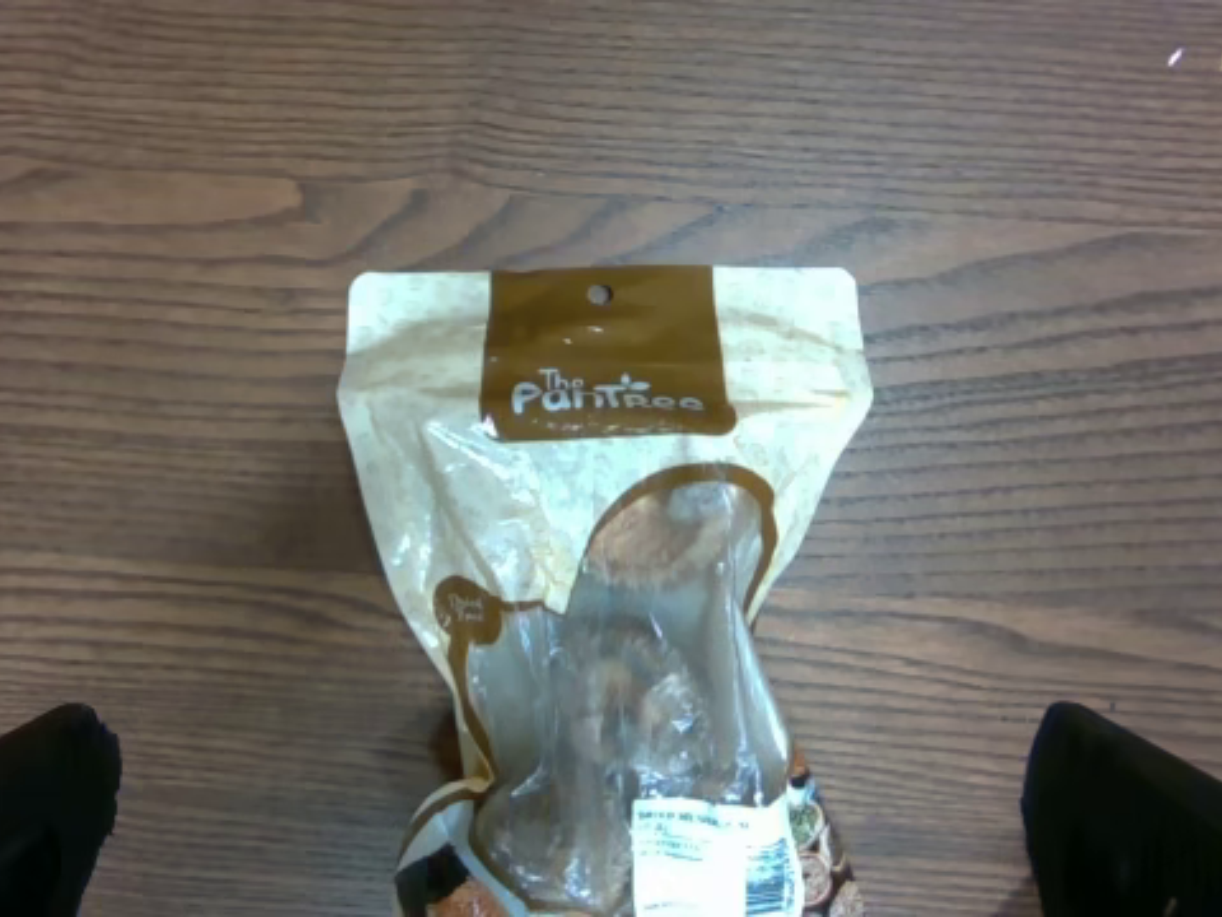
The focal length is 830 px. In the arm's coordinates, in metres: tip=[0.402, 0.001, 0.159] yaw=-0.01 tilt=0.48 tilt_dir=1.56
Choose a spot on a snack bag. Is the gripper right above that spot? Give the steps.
Snack bag: at (604, 416)
Going straight down, the gripper lands at: (547, 592)
Offset right in the picture ≈ 0.016 m
Offset up in the picture ≈ 0.048 m
Picture right, in the arm's axes = (cos(yaw), sin(yaw)) = (cos(-0.01), sin(-0.01)) = (1.000, -0.010)
Picture up, in the arm's axes = (-sin(yaw), cos(yaw)) = (0.010, 1.000)
Move = offset right × picture right + offset up × picture up = 0.016 × (1.000, -0.010) + 0.048 × (0.010, 1.000) = (0.016, 0.048) m
Target = tip + move = (0.402, 0.001) + (0.016, 0.048) = (0.418, 0.049) m
Length of the move = √(0.016² + 0.048²) = 0.051 m
Lined up (within 0.02 m)? 0.051 ≥ 0.02, so no
